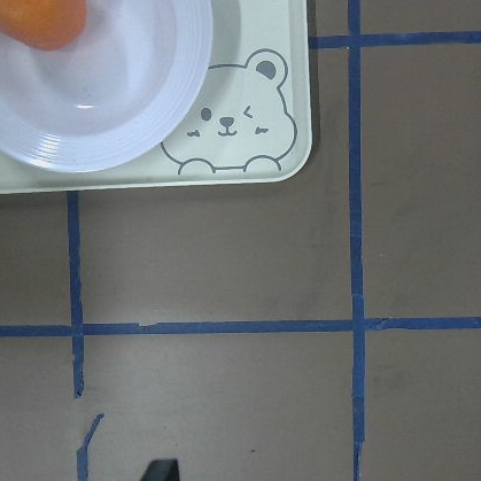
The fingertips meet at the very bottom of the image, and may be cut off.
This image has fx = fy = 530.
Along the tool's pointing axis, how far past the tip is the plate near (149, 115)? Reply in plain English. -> About 30.6 centimetres, forward only.
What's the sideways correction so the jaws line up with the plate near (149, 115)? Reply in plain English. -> Best guess: 14.0 centimetres left.
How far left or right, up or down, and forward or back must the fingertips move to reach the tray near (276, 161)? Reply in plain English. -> 3.3 centimetres left, 12.8 centimetres up and 30.3 centimetres forward in the gripper frame.
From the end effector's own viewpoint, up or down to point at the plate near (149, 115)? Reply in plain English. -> In the picture, up.
